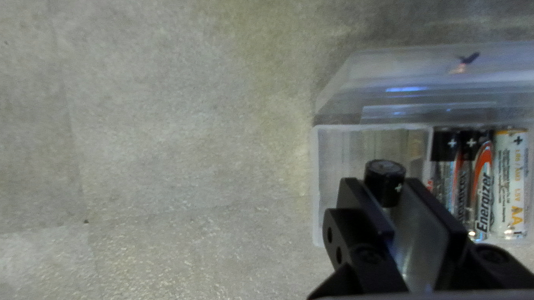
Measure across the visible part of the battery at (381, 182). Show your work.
Physical size ≈ 1.3 cm
Edge pixels: (364, 178), (401, 187)
Size in pixels = √((401 − 364)² + (187 − 178)²) = 38 px
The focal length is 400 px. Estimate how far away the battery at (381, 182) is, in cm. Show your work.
Depth = focal length × physical size ÷ size in pixels = 400 × 1.3 ÷ 38 = 13.7 cm
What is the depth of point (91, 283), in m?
0.22
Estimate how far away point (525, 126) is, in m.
0.20
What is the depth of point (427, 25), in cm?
19.5
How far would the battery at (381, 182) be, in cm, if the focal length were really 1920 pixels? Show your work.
Depth = focal length × physical size ÷ size in pixels = 1920 × 1.3 ÷ 38 = 65.7 cm
